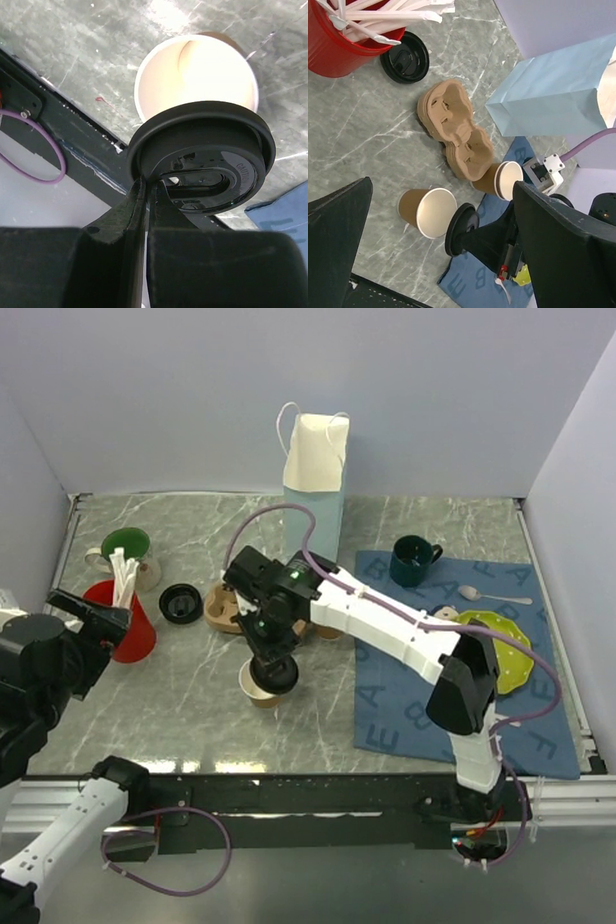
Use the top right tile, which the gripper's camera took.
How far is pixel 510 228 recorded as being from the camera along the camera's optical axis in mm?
317

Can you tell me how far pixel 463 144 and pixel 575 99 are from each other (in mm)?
244

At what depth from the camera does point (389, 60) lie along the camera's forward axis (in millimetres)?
432

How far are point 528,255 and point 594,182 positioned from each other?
103.7 cm

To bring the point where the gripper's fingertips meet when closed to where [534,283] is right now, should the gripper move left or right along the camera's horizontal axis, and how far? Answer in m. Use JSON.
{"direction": "right", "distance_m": 0.044}

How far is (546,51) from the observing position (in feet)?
2.392

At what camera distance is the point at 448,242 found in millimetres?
376

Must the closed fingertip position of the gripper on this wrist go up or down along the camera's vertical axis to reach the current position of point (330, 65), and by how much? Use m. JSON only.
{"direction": "up", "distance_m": 0.142}

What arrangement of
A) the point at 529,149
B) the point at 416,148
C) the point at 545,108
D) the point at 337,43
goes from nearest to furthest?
the point at 337,43, the point at 416,148, the point at 545,108, the point at 529,149

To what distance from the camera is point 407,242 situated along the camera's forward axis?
50.0cm

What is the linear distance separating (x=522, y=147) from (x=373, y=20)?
56.8 cm

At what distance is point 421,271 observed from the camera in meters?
0.527

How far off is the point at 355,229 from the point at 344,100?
0.343 m

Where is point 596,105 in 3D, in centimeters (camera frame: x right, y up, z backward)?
(25.2, 9.1, -47.9)

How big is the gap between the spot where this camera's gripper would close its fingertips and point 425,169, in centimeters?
38.4

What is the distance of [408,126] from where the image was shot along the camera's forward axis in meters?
0.494

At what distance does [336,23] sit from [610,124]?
1.673ft

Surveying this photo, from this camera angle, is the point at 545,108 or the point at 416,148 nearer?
the point at 416,148

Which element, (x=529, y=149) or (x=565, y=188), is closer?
(x=529, y=149)

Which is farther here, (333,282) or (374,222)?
(374,222)

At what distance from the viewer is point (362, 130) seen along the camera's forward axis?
0.430 meters

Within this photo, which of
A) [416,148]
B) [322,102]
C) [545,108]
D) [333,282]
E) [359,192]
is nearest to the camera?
[333,282]

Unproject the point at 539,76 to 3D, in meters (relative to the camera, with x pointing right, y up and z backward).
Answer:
(0.184, 0.185, -0.607)

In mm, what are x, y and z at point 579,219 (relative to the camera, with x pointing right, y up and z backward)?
(42, -23, -90)

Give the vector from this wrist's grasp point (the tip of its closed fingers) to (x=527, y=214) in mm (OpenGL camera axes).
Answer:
(44, -10, 27)

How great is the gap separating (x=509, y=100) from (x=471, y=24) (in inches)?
8.21

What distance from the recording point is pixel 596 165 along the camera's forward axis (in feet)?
3.417
